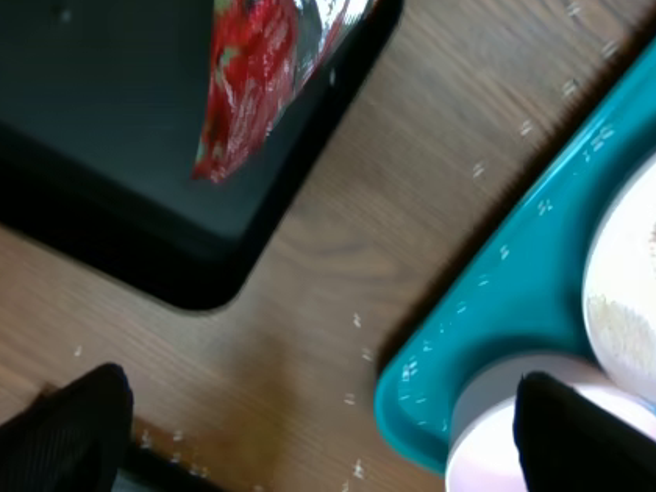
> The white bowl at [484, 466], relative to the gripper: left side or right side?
right
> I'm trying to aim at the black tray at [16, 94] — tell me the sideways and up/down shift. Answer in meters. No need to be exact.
left: 0.15m, up: 0.02m
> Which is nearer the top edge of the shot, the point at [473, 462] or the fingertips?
the fingertips
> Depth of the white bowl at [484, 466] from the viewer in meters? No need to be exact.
0.27m
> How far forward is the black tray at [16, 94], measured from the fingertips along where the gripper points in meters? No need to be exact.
0.18m
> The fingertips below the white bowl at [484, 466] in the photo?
no
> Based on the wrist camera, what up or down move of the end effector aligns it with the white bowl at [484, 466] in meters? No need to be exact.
down: 0.17m
